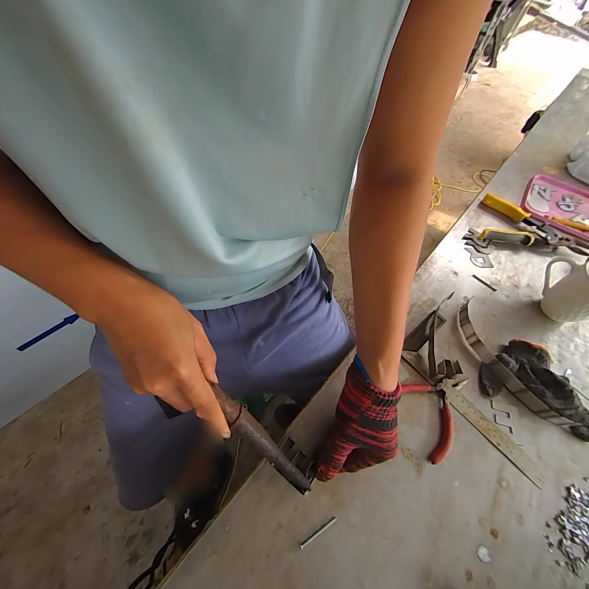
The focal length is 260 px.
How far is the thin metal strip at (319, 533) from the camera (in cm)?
30.6
